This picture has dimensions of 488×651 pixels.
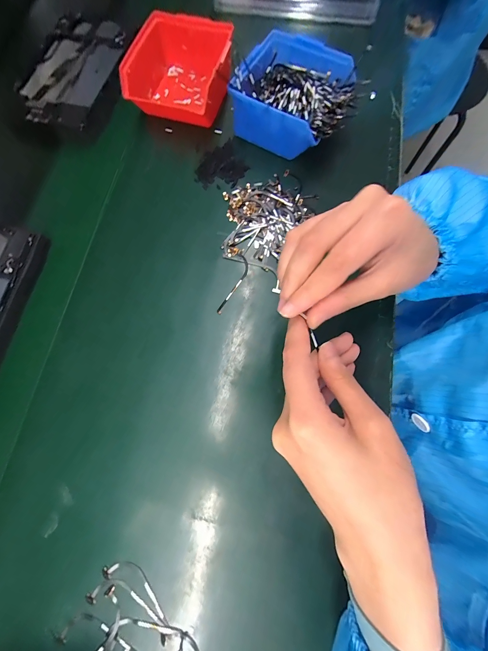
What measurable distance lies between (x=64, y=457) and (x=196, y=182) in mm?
385

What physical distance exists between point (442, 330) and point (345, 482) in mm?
215

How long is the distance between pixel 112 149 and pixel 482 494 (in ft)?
1.896

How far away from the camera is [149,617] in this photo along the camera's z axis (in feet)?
0.796

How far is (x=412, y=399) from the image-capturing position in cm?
30.1

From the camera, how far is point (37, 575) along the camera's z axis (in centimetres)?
24.6

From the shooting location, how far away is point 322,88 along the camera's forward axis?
1.130 ft

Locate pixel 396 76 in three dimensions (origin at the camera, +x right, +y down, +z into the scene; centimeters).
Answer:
(35.4, -58.5, 62.6)

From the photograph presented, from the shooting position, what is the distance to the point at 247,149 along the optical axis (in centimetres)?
37.9

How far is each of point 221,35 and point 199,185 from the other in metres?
0.213

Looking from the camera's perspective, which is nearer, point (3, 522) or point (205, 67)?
point (3, 522)

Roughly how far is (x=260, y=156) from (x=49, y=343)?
1.280 ft

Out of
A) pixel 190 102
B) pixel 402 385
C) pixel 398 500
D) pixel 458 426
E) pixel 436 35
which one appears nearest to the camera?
pixel 398 500

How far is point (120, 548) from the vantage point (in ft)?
0.839

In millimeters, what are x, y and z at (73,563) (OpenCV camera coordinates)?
(-167, 231, 249)

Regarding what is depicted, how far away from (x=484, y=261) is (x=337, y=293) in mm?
120

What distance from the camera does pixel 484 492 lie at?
8.93 inches

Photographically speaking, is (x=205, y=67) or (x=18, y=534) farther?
(x=205, y=67)

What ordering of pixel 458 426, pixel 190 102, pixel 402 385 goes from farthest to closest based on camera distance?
1. pixel 190 102
2. pixel 402 385
3. pixel 458 426

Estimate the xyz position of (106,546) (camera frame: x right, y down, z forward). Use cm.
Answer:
(-13.8, 21.8, 25.5)

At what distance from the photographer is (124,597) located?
0.810 ft

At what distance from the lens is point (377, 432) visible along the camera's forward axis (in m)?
0.141

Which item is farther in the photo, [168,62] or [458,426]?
[168,62]
